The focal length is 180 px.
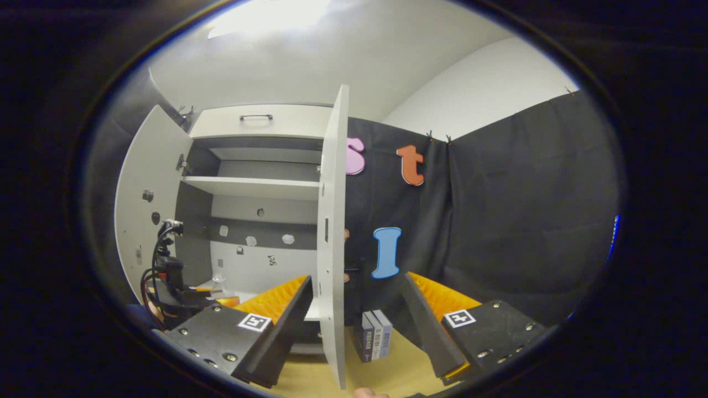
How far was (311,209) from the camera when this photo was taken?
2.669 feet

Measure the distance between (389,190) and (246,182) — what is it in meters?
0.696

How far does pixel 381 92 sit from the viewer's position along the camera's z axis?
64.24 inches

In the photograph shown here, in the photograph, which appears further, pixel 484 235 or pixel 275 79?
pixel 275 79

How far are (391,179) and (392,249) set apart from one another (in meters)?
0.432

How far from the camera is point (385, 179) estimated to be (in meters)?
0.945

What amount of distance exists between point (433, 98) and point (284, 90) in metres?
1.583

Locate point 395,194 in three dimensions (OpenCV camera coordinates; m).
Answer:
(0.227, -0.051, 0.943)

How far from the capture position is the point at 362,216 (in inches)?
35.19

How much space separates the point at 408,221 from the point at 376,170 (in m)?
0.366

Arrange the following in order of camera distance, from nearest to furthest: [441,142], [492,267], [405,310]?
[492,267] → [405,310] → [441,142]

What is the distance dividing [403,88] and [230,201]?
79.80 inches

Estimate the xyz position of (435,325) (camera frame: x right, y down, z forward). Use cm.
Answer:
(4.3, 7.4, 6.4)

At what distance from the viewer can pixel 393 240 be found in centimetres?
91.4

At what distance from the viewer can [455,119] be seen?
1040mm

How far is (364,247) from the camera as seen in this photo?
34.71 inches

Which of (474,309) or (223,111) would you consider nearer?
(474,309)

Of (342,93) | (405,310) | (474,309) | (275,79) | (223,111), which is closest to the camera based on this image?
(474,309)

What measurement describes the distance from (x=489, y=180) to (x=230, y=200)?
51.56 inches

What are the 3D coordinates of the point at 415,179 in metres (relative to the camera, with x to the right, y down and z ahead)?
(0.354, -0.147, 0.967)

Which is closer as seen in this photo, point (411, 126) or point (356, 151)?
point (356, 151)

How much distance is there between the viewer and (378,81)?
4.791ft

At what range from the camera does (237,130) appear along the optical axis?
453 mm
